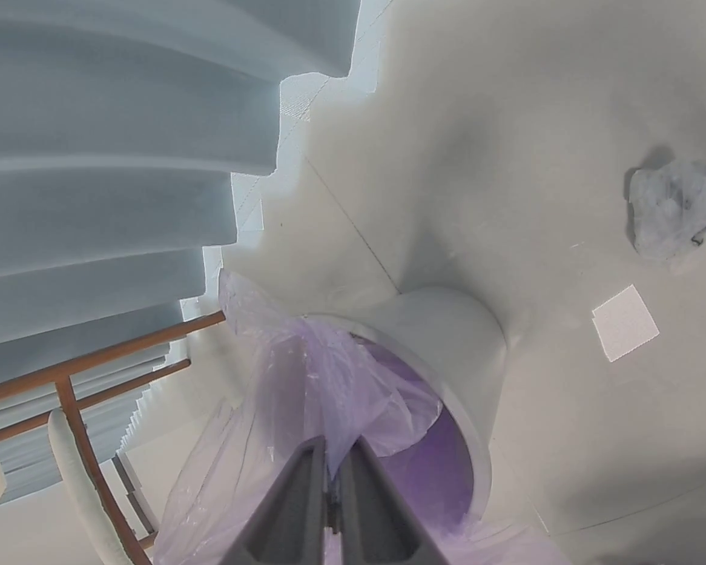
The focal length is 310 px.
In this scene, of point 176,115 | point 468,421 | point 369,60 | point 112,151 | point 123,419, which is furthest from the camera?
point 123,419

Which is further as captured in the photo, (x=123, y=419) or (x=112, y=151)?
(x=123, y=419)

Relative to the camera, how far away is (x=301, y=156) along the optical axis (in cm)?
51.2

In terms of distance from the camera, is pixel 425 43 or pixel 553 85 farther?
pixel 425 43

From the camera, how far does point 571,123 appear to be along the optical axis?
0.945 ft

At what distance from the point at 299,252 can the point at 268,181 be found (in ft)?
0.50

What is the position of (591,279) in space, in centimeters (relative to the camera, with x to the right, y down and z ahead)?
(27.0, -0.4, 30.7)

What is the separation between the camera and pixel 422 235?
41.7 centimetres

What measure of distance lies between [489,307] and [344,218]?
24.9cm

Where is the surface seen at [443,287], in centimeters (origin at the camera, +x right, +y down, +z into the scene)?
(11.7, 0.6, 40.0)

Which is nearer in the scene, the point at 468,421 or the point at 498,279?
the point at 468,421

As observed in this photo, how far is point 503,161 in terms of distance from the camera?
1.121ft

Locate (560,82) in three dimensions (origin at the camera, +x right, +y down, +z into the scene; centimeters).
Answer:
(23.8, -22.6, 28.3)

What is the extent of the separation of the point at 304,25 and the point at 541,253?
1.251ft

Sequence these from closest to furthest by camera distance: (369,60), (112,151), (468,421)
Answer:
(468,421) → (112,151) → (369,60)

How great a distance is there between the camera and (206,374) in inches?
33.15

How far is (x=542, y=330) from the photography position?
1.141ft

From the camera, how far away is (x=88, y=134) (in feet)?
0.82

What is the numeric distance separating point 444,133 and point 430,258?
16.4 centimetres

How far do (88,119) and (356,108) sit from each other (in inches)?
14.02

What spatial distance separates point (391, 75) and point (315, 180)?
0.20 metres

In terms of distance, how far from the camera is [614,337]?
29.9 cm

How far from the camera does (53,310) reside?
0.43m
